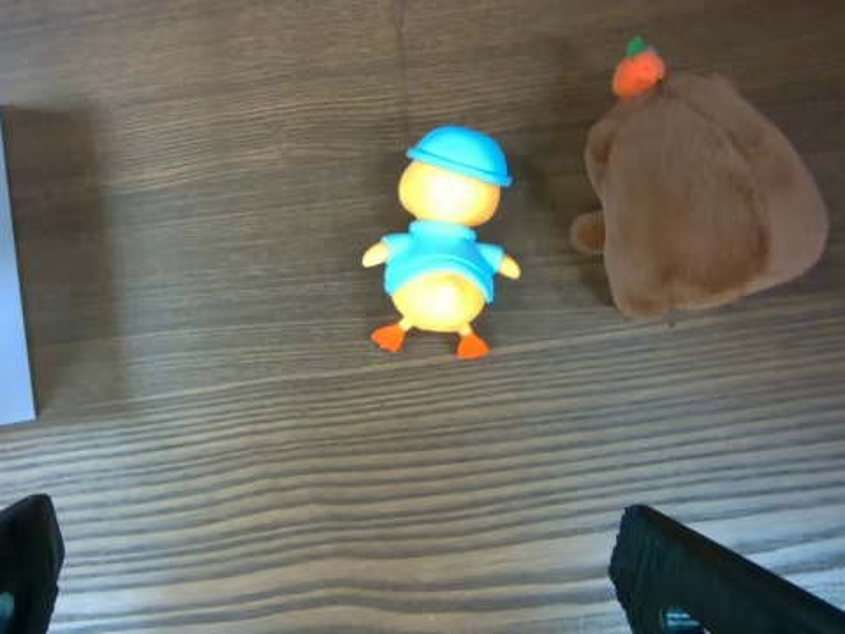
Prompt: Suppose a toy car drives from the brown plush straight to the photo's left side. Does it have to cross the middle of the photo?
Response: yes

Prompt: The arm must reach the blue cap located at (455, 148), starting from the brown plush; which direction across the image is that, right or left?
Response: left

